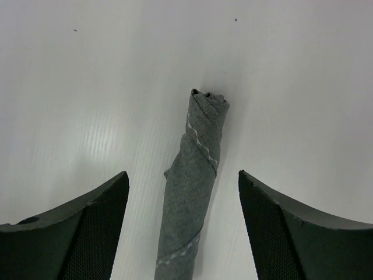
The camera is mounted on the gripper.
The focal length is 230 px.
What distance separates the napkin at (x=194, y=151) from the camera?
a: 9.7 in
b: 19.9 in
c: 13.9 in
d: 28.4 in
a: 9.7 in

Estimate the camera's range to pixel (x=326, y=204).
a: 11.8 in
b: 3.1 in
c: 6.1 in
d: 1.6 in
a: 11.8 in

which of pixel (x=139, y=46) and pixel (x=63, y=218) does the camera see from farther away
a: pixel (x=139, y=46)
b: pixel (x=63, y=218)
a: pixel (x=139, y=46)

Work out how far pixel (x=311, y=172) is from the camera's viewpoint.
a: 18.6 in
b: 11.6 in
b: 11.6 in

